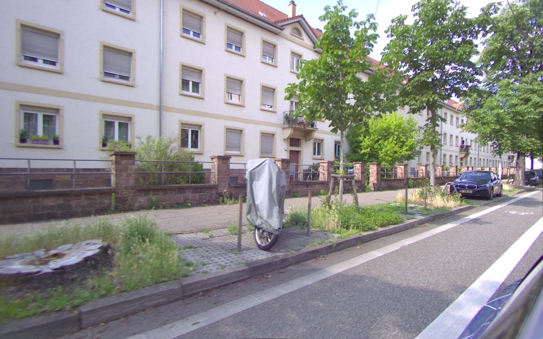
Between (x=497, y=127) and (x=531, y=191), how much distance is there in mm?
4677

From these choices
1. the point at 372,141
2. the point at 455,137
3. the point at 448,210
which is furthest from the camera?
the point at 455,137

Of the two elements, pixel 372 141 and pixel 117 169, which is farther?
pixel 372 141

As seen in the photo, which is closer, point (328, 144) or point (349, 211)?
point (349, 211)

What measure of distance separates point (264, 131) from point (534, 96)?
20390mm

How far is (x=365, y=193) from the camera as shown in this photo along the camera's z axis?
14071mm

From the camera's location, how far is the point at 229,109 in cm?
1673

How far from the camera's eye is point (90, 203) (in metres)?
7.06

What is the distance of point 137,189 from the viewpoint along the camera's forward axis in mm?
7849

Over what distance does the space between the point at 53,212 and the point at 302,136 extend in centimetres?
1653

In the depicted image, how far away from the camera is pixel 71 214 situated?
6783mm

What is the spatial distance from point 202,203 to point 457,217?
8141 millimetres

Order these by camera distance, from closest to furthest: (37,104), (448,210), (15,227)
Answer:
(15,227)
(448,210)
(37,104)

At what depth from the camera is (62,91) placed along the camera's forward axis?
37.8 ft

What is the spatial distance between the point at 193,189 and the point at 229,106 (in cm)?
884

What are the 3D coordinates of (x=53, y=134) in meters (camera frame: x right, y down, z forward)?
(-8.77, -1.27, 11.50)

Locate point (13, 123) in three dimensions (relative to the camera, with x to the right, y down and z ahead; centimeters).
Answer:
(-960, -155, 1058)

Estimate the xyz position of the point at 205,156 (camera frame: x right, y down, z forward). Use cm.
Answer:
(-352, -55, 1578)

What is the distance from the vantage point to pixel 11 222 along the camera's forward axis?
606 cm

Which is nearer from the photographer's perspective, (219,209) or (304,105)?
(304,105)

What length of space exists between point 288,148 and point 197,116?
7.08m

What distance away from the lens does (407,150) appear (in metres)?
22.0

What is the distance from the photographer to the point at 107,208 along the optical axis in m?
7.28
